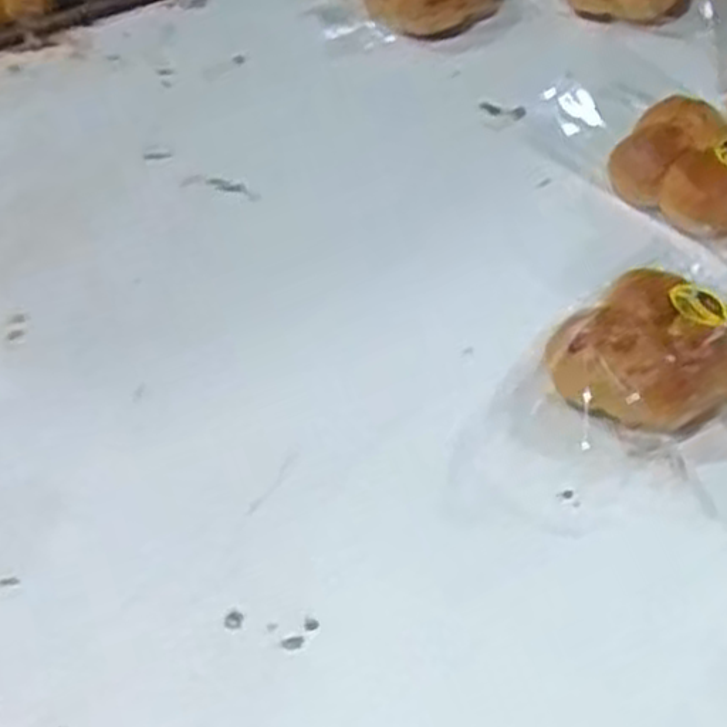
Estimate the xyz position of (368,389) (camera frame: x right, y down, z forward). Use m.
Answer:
(0.003, 0.016, 0.665)

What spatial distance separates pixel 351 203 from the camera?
2.530ft

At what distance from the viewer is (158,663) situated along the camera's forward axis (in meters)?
0.572

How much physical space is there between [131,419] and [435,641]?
0.238 metres

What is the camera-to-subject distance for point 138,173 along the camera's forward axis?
0.829 metres

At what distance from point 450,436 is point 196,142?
0.352m

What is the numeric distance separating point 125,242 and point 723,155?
1.429ft

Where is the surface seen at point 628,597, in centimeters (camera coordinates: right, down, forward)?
(14.5, 12.8, 58.2)

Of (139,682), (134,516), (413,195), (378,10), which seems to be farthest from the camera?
(378,10)

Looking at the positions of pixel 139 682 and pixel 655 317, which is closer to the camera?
pixel 139 682

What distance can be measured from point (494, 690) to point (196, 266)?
0.363 m

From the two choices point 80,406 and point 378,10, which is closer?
point 80,406

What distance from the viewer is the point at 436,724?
0.546m

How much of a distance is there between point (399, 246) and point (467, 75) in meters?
0.214

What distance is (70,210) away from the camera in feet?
2.648

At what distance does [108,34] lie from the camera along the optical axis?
0.951 meters

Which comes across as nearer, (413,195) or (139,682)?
(139,682)

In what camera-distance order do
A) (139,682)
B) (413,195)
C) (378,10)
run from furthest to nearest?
(378,10), (413,195), (139,682)

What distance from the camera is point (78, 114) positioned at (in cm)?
88.9

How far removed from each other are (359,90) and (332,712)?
1.708ft

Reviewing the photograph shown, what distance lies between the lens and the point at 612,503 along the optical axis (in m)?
0.612

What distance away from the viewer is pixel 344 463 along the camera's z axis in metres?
0.638

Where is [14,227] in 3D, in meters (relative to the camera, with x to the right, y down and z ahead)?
(-0.269, -0.105, 0.799)
